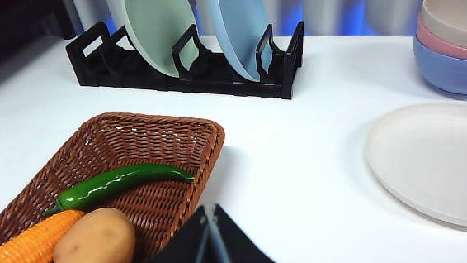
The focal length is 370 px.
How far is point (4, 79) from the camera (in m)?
0.788
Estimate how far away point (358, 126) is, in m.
0.526
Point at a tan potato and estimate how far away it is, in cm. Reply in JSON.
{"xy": [94, 246], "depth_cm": 33.0}
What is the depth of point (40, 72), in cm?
79.7
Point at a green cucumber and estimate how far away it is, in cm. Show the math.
Position in the image: (114, 182)
Endpoints: (55, 201), (179, 168)
Span in pixels = sqrt((179 - 55)^2 + (201 - 168)^2) = 128 px
True span: about 14.5 cm
Distance from the camera = focal length * true span / span in pixels = 370 * 14.5 / 128 = 41.9 cm
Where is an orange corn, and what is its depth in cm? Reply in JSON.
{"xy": [16, 261], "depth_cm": 32.7}
